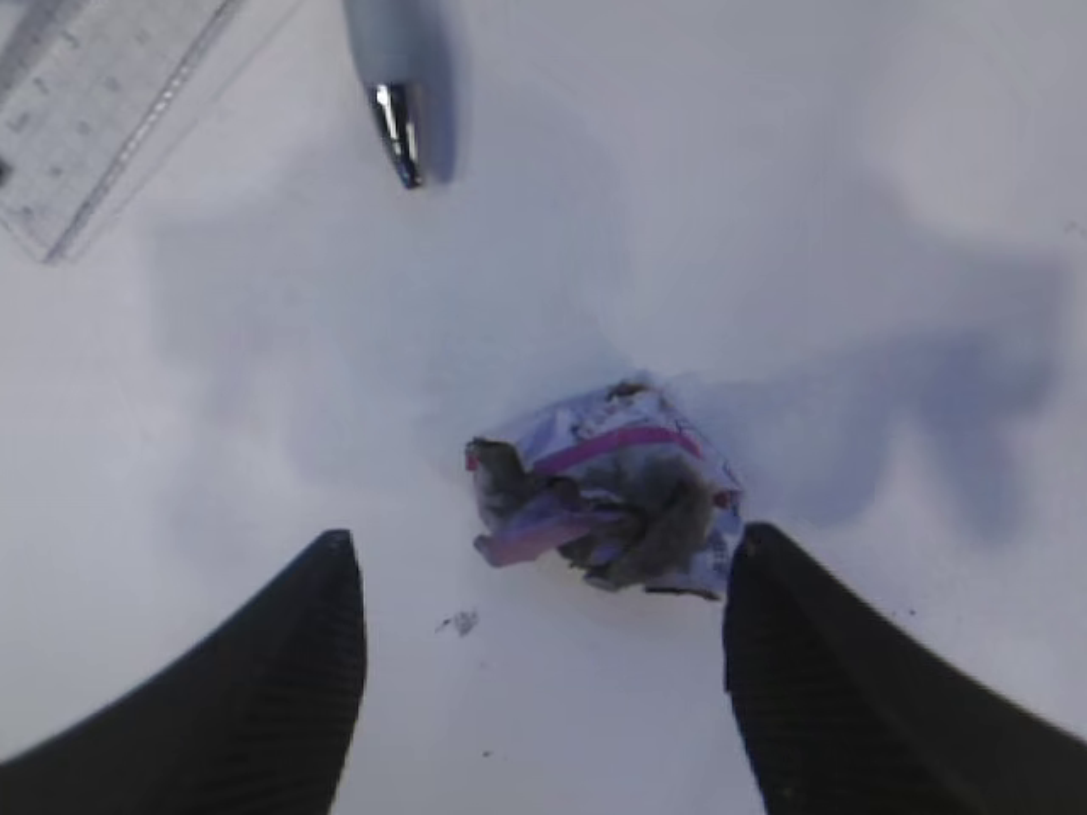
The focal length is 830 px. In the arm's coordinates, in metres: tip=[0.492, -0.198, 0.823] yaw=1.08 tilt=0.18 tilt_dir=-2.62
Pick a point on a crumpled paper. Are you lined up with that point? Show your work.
Crumpled paper: pixel (603, 493)
Spot straight below the gripper: (547, 513)
Error right in the image: about 0.010 m
Error up in the image: about 0.005 m
Image right, in the arm's axes = (cos(yaw), sin(yaw)) = (cos(1.08), sin(1.08)) = (0.471, 0.882)
Image up, in the arm's axes = (-sin(yaw), cos(yaw)) = (-0.882, 0.471)
Move = error right * image right + error up * image up = 0.010 * (0.471, 0.882) + 0.005 * (-0.882, 0.471) = (0.000, 0.011) m
Goal = tip + move = (0.492, -0.198) + (0.000, 0.011) = (0.492, -0.187) m
Length of the move = sqrt(0.000^2 + 0.011^2) = 0.011 m
Lined up (within 0.02 m)? 0.011 < 0.02, so yes
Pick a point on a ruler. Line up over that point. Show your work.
Ruler: pixel (106, 106)
Spot straight below the gripper: (547, 513)
Error right in the image: about -0.079 m
Error up in the image: about 0.060 m
Image right, in the arm's axes = (cos(yaw), sin(yaw)) = (cos(1.08), sin(1.08)) = (0.471, 0.882)
Image up, in the arm's axes = (-sin(yaw), cos(yaw)) = (-0.882, 0.471)
Move = error right * image right + error up * image up = -0.079 * (0.471, 0.882) + 0.060 * (-0.882, 0.471) = (-0.090, -0.041) m
Goal = tip + move = (0.492, -0.198) + (-0.090, -0.041) = (0.402, -0.239) m
Length of the move = sqrt((-0.090)^2 + (-0.041)^2) = 0.099 m
Lined up to begin with (within 0.02 m)? 0.099 >= 0.02, so no
